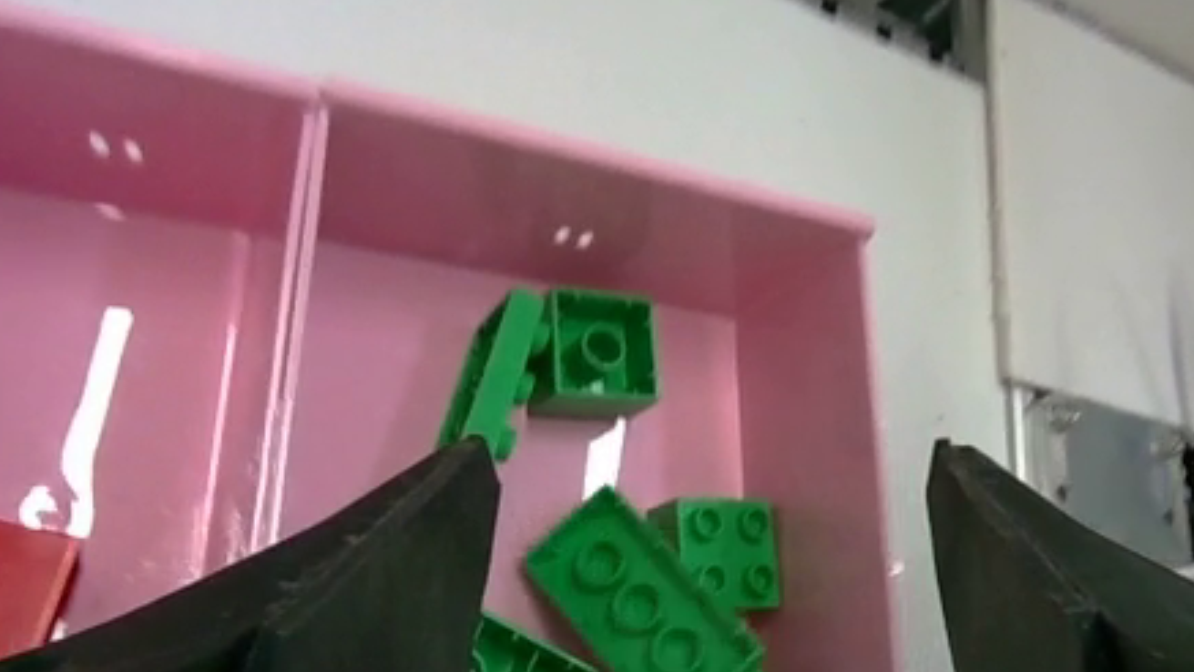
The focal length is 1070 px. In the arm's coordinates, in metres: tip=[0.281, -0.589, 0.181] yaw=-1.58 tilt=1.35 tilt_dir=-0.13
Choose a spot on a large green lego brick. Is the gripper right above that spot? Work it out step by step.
Large green lego brick: pixel (610, 572)
Where the gripper would land: (434, 641)
Offset right in the image ≈ 0.038 m
Offset up in the image ≈ 0.017 m
Image right, in the arm's axes = (cos(yaw), sin(yaw)) = (cos(-1.58), sin(-1.58)) = (-0.009, -1.000)
Image up, in the arm's axes = (-sin(yaw), cos(yaw)) = (1.000, -0.009)
Move = offset right × image right + offset up × image up = 0.038 × (-0.009, -1.000) + 0.017 × (1.000, -0.009) = (0.017, -0.038) m
Target = tip + move = (0.281, -0.589) + (0.017, -0.038) = (0.298, -0.627) m
Distance to move = √(0.017² + (-0.038)²) = 0.042 m
Lined up (within 0.02 m)? 0.042 ≥ 0.02, so no
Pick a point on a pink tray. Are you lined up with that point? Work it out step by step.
Pink tray: pixel (184, 290)
Where the gripper would land: (434, 641)
Offset right in the image ≈ -0.075 m
Offset up in the image ≈ 0.079 m
Image right, in the arm's axes = (cos(yaw), sin(yaw)) = (cos(-1.58), sin(-1.58)) = (-0.009, -1.000)
Image up, in the arm's axes = (-sin(yaw), cos(yaw)) = (1.000, -0.009)
Move = offset right × image right + offset up × image up = -0.075 × (-0.009, -1.000) + 0.079 × (1.000, -0.009) = (0.080, 0.074) m
Target = tip + move = (0.281, -0.589) + (0.080, 0.074) = (0.361, -0.515) m
Distance to move = √(0.080² + 0.074²) = 0.109 m
Lined up (within 0.02 m)? 0.109 ≥ 0.02, so no
